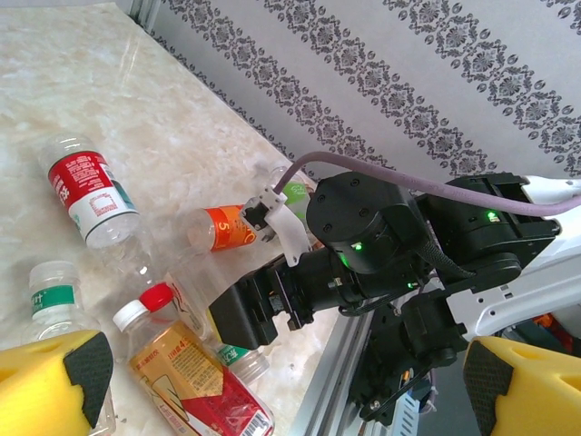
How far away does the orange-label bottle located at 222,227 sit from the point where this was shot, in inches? Roughly 17 in
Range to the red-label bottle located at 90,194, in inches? Roughly 15 in
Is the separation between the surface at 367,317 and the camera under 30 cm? No
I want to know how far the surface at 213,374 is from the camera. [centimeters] Roughly 33 cm
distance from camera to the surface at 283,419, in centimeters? Roughly 41 cm
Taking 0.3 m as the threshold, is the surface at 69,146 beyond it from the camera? Yes
